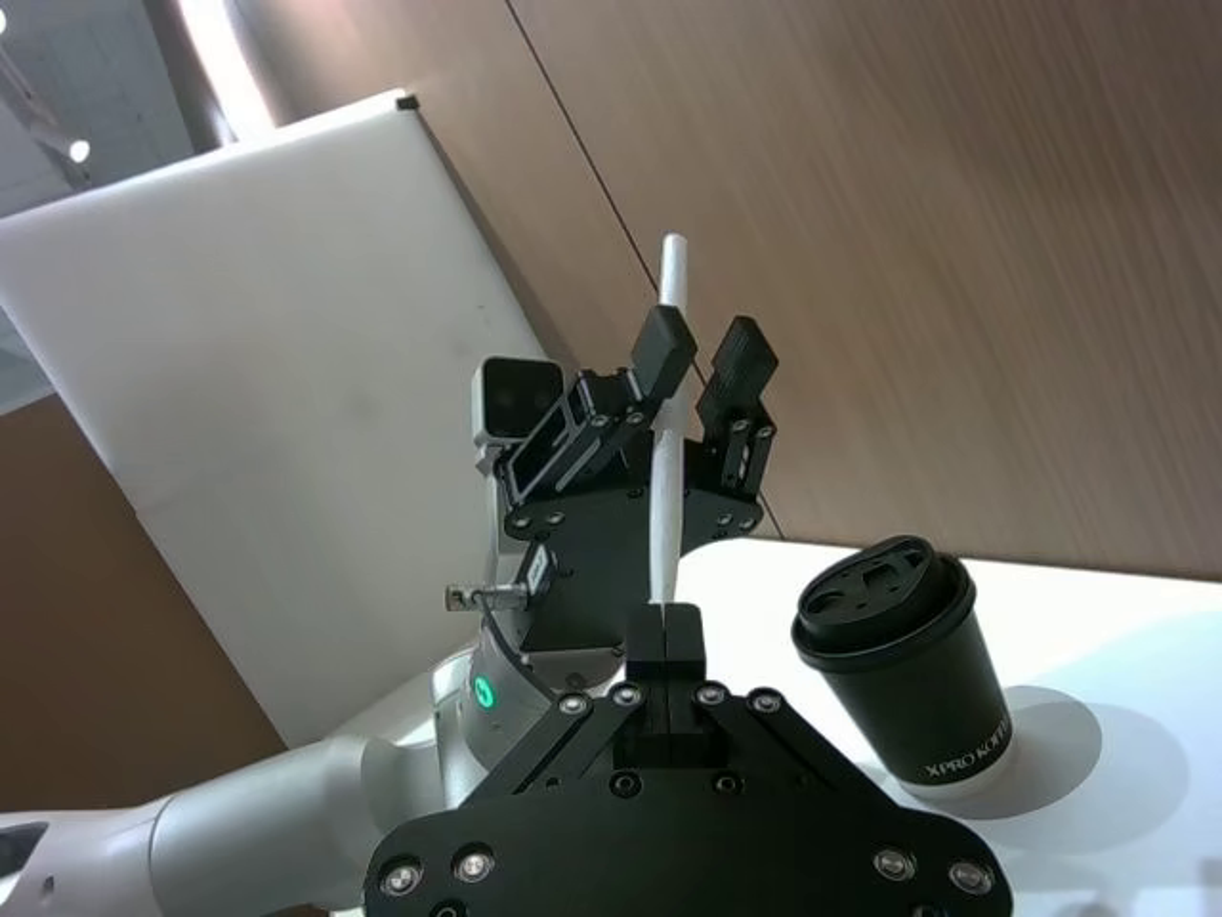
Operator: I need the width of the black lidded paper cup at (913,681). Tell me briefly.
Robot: Just about 7.2 centimeters.
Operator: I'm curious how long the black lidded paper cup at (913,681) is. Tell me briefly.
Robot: Probably 11.5 centimeters.
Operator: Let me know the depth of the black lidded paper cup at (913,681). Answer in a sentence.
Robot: I'd say 33.2 centimeters.
